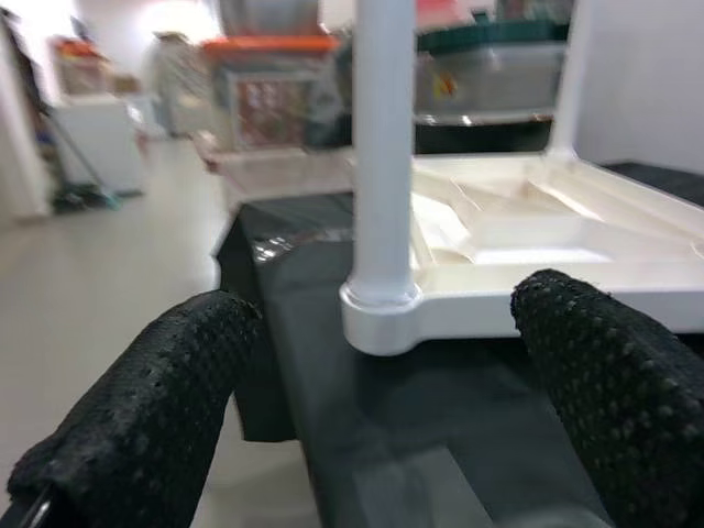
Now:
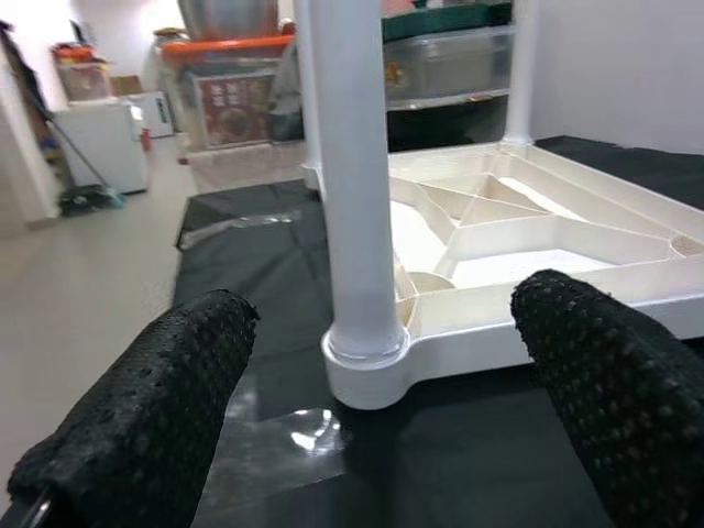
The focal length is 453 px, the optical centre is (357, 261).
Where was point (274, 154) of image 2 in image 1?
[308, 162]
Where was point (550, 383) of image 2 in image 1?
on the gripper
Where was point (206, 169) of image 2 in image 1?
[234, 173]
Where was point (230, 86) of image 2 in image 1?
[267, 87]
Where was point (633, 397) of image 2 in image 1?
on the gripper
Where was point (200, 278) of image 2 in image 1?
[304, 298]
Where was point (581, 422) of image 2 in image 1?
on the gripper
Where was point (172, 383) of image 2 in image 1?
on the gripper
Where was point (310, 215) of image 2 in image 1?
hidden
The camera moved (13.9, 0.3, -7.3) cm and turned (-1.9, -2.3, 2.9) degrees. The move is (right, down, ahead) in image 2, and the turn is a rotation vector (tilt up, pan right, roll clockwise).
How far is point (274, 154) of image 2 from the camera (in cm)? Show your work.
Match in image 1: (308, 162)
Lens distortion: small
Without the rotation = (308, 162) rotated by (1.9, 2.3, -2.9) degrees = (321, 149)
Parallax in x = 321 - 274 = 47 px
Pixels from centre = 321 - 357 = -36 px
Depth = (focal length · move right - pixels from centre · move ahead) / parallax = (453 · 13.9 - (-36) · (-7.3)) / 47 = (6296.7 - 262.8) / 47 = 6033.9 / 47 = 128.4 cm
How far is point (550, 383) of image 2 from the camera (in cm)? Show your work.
Match in image 1: it moves with the camera, so can't triangulate
Estimated depth ≈ 8.9 cm
